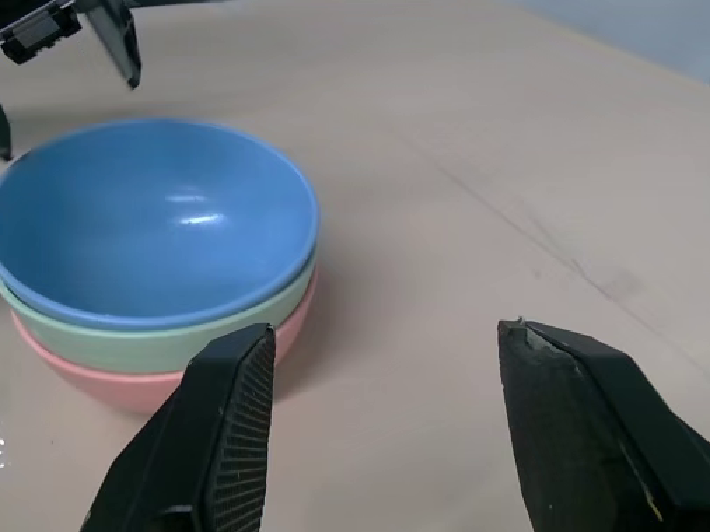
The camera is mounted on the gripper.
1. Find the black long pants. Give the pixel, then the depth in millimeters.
I can't find the black long pants in this picture.
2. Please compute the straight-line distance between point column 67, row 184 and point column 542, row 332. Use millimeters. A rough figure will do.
The real-world distance between point column 67, row 184 and point column 542, row 332 is approximately 248mm.
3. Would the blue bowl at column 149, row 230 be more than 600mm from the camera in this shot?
No
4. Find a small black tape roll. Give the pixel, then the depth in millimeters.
I'd need a view that shows the small black tape roll, and this one doesn't.
